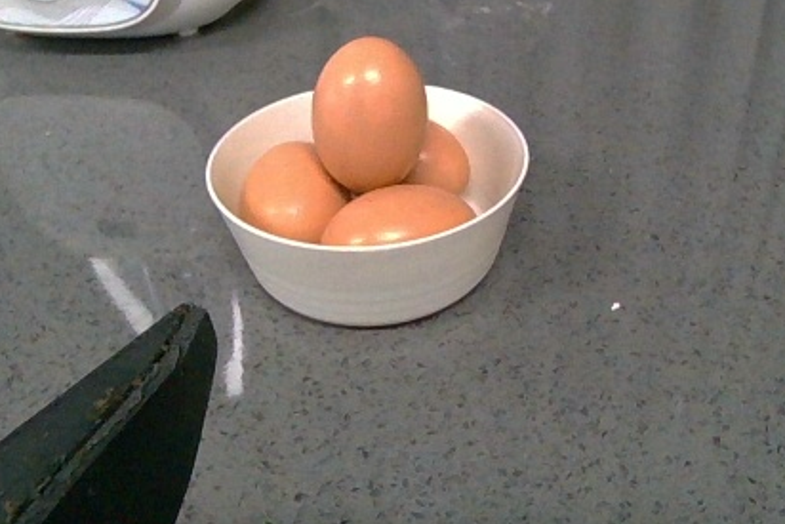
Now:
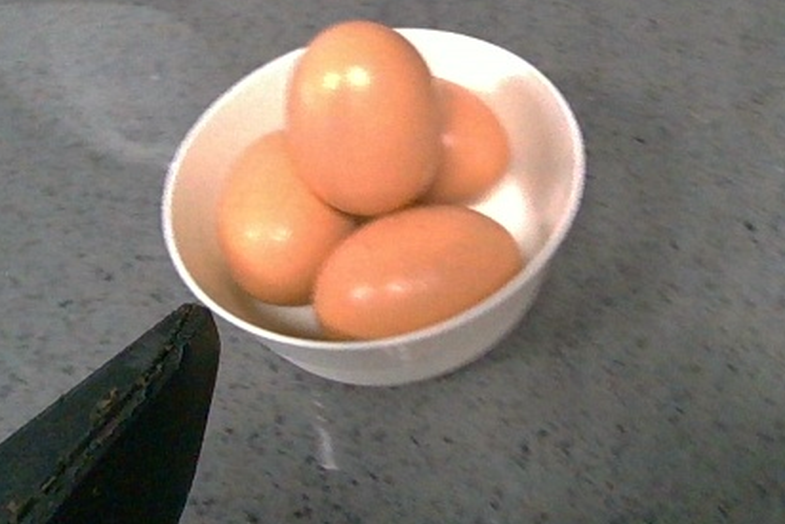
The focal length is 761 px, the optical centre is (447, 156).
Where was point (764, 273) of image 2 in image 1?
[667, 264]
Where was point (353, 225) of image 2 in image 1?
[353, 196]
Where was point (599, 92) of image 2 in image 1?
[537, 155]
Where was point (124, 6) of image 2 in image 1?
[141, 91]
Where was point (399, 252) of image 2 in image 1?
[391, 204]
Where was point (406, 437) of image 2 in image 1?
[387, 363]
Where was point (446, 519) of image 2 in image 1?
[421, 414]
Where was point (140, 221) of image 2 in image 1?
[157, 228]
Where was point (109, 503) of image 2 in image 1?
on the gripper
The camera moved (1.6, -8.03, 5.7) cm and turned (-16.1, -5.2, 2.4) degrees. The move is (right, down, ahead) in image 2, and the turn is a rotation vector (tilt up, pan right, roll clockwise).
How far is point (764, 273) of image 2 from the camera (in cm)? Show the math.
Same point in image 1: (667, 264)
Lens distortion: small
With the camera's turn undone = (667, 264) rotated by (16.1, 5.2, -2.4) degrees = (745, 37)
Disparity in y = 37 - 273 = -236 px
Pixels from centre = 37 - 156 = -119 px
Depth = (focal length × move down - pixels from centre × move ahead) / disparity = (761 × (-8.03) - (-119) × 5.7) / (-236) = (-6110.83 - (-678.3)) / (-236) = -5432.53 / (-236) = 23.0 cm
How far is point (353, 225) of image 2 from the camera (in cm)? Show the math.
Same point in image 1: (353, 196)
Lens distortion: small
With the camera's turn undone = (353, 196) rotated by (16.1, 5.2, -2.4) degrees = (419, -18)
Disparity in y = -18 - 225 = -243 px
Pixels from centre = -18 - 156 = -174 px
Depth = (focal length × move down - pixels from centre × move ahead) / disparity = (761 × (-8.03) - (-174) × 5.7) / (-243) = (-6110.83 - (-991.8)) / (-243) = -5119.03 / (-243) = 21.1 cm
